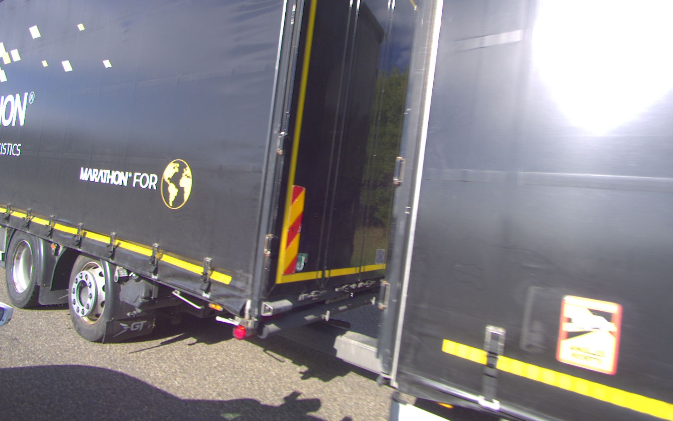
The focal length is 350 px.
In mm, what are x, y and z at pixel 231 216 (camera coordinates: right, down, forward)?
(-685, -22, 2226)

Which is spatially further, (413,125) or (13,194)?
(13,194)

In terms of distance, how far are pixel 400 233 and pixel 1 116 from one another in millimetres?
5593

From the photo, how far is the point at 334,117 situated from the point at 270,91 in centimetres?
44

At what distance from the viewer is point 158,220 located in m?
2.69

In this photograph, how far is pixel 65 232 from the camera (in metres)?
3.43

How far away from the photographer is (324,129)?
7.24 ft

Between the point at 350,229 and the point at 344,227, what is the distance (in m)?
0.08

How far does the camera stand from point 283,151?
2077mm

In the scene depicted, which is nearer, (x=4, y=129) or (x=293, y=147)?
(x=293, y=147)

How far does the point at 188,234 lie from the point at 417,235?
5.40 feet

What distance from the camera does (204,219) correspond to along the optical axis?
234cm

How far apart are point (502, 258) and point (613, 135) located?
0.57 metres

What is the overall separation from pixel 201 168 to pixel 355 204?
1162mm

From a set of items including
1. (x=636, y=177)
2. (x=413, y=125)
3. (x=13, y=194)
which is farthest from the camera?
(x=13, y=194)

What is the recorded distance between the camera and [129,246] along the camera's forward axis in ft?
9.89

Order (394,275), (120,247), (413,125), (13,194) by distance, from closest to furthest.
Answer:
1. (413,125)
2. (120,247)
3. (394,275)
4. (13,194)

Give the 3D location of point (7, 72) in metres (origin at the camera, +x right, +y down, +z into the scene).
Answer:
(-4.30, -1.84, 4.49)

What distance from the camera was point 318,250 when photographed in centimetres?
229

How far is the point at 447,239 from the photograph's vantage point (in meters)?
1.52

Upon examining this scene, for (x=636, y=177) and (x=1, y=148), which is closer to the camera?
(x=636, y=177)

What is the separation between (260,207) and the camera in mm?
2110

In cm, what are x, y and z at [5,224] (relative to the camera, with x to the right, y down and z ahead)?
(-408, 5, 424)
